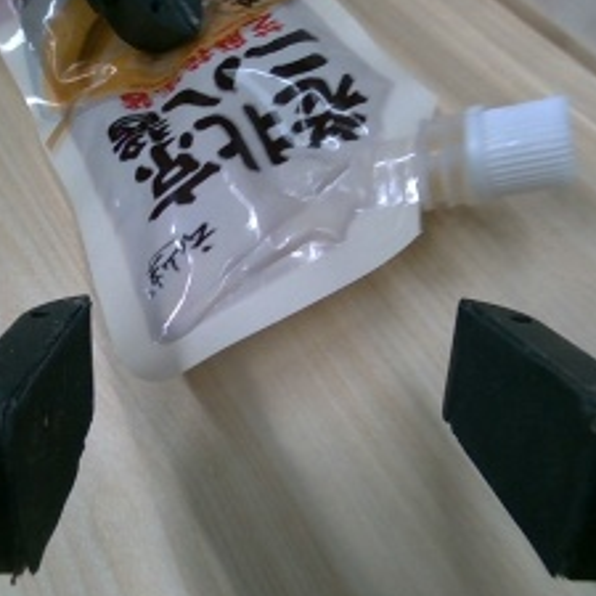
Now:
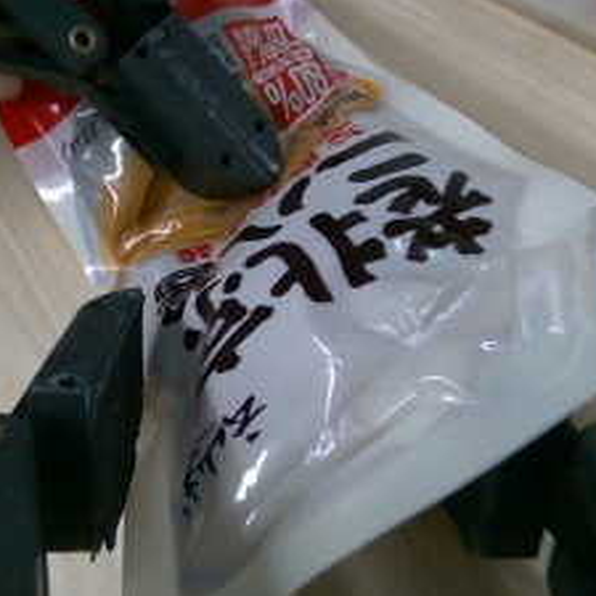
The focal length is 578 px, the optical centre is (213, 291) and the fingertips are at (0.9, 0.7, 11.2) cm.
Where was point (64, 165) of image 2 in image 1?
[16, 14]
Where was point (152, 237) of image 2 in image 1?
[92, 77]
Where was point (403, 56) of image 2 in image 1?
out of view
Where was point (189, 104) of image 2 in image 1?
out of view
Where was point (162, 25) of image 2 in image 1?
out of view
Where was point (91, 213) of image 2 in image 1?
[38, 56]
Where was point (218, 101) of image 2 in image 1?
out of view
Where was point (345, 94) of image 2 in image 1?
out of view
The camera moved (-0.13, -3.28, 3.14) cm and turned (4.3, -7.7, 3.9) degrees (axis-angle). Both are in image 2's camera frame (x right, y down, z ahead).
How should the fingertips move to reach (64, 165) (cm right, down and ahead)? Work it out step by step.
Same point in image 1: (16, 14)
Lens distortion: small
Corrected for the turn = (16, 14) rotated by (-4.3, 7.7, -3.9) degrees = (88, 85)
Disparity in y = 85 - 165 = -80 px
Pixels from centre = 85 - 291 = -206 px
Depth = (focal length * move down - pixels from centre * move ahead) / disparity = (578 * (-3.28) - (-206) * 3.14) / (-80) = (-1895.84 - (-646.84)) / (-80) = -1249 / (-80) = 15.6 cm
Right of the camera = (x - centre x) * depth / focal length = (64 - 213) * 15.6 / 578 = -4.0 cm
Down from the camera = (y - centre y) * depth / focal length = (165 - 291) * 15.6 / 578 = -3.4 cm
From the fingertips = (right, down, depth) - fingertips = (-4.0, -3.4, 15.6) - (0.9, 0.7, 11.2) = (-4.9, -4.1, 4.4) cm
Between the fingers? no
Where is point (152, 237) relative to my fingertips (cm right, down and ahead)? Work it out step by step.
Same point in image 1: (92, 77)
Lens distortion: small
Corrected for the turn = (92, 77) rotated by (-4.3, 7.7, -3.9) degrees = (161, 134)
Disparity in y = 134 - 237 = -103 px
Pixels from centre = 134 - 291 = -157 px
Depth = (focal length * move down - pixels from centre * move ahead) / disparity = (578 * (-3.28) - (-157) * 3.14) / (-103) = (-1895.84 - (-492.98)) / (-103) = -1402.86 / (-103) = 13.6 cm
Right of the camera = (x - centre x) * depth / focal length = (152 - 213) * 13.6 / 578 = -1.4 cm
Down from the camera = (y - centre y) * depth / focal length = (237 - 291) * 13.6 / 578 = -1.3 cm
From the fingertips = (right, down, depth) - fingertips = (-1.4, -1.3, 13.6) - (0.9, 0.7, 11.2) = (-2.3, -2.0, 2.4) cm
Between the fingers? no
